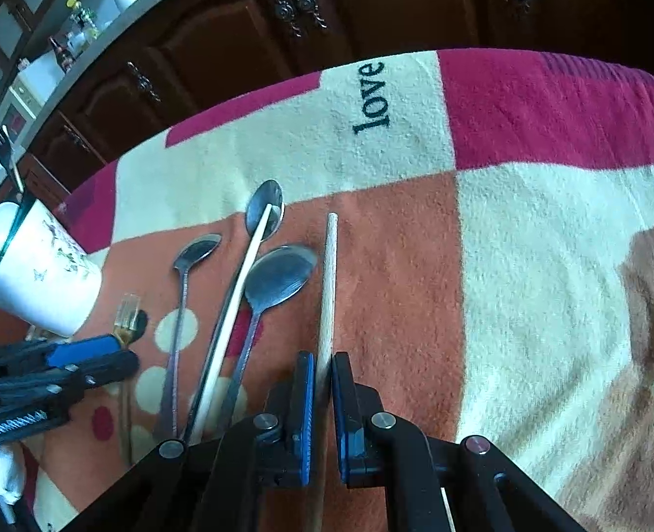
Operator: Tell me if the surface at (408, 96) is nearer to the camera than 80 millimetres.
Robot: no
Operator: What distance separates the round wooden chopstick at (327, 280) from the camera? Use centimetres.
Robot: 14.7 centimetres
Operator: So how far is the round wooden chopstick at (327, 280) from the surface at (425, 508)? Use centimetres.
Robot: 11.3 centimetres
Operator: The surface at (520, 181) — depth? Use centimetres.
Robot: 14.1 centimetres
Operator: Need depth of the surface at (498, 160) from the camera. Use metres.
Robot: 0.148 metres
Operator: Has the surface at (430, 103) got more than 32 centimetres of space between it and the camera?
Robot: no
